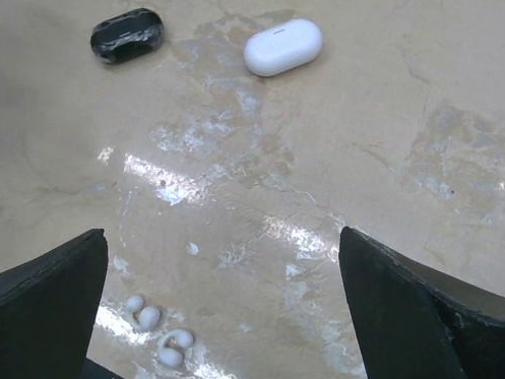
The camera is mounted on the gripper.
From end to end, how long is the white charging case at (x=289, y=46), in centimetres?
about 6.5 centimetres
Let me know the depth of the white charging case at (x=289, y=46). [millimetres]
about 322 millimetres
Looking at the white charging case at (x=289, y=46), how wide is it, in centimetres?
about 3.7 centimetres
